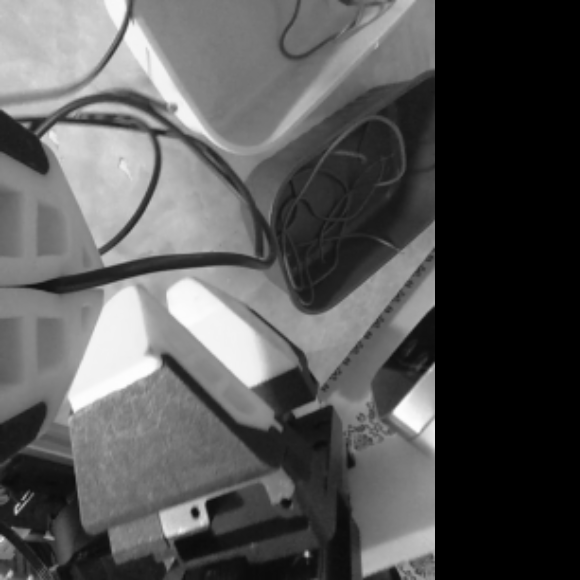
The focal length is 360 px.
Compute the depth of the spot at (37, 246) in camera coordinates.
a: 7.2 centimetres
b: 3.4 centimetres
a
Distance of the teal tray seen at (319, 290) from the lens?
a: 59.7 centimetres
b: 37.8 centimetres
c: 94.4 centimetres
b
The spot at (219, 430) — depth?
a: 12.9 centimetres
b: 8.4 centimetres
b
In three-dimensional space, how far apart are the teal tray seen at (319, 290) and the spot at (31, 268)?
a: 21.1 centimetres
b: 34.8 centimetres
b
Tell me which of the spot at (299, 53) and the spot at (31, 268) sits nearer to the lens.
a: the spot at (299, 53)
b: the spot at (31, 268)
b
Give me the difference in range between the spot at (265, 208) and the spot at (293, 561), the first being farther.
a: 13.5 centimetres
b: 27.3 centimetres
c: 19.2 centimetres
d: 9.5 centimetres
c
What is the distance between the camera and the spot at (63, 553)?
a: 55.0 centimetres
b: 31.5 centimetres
b
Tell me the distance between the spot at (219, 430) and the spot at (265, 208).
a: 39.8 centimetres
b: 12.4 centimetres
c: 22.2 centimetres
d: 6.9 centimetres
c
